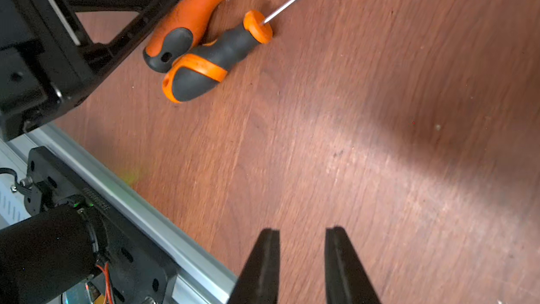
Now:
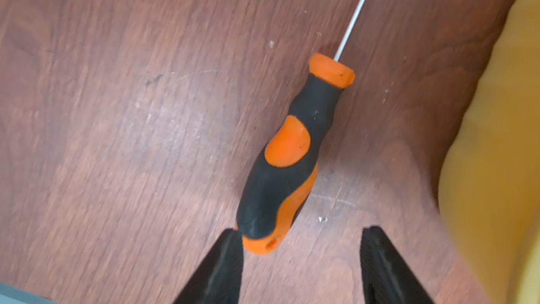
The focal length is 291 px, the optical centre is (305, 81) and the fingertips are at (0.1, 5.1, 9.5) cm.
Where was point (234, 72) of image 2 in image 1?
[403, 150]
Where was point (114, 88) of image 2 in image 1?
[311, 157]
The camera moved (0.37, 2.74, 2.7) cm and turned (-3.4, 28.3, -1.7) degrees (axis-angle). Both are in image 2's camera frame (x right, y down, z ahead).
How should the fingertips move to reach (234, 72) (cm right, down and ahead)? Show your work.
In image 1: (403, 150)
Lens distortion: small, but non-square pixels can throw off triangulation
Depth by eye ≈ 12.7 cm
Right of the camera = (x - centre x) × depth / focal length = (234 - 305) × 12.7 / 291 = -3.1 cm
Down from the camera = (y - centre y) × depth / focal length = (72 - 81) × 12.7 / 291 = -0.4 cm
From the fingertips = (right, down, depth) - fingertips = (-3.1, -0.4, 12.7) - (0.1, 5.1, 9.5) = (-3.2, -5.5, 3.2) cm
Between the fingers? no
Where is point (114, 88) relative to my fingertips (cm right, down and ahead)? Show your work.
In image 1: (311, 157)
Lens distortion: small, but non-square pixels can throw off triangulation
Depth by eye ≈ 12.3 cm
Right of the camera = (x - centre x) × depth / focal length = (114 - 305) × 12.3 / 291 = -8.1 cm
Down from the camera = (y - centre y) × depth / focal length = (88 - 81) × 12.3 / 291 = 0.3 cm
From the fingertips = (right, down, depth) - fingertips = (-8.1, 0.3, 12.3) - (0.1, 5.1, 9.5) = (-8.2, -4.8, 2.8) cm
Between the fingers? no
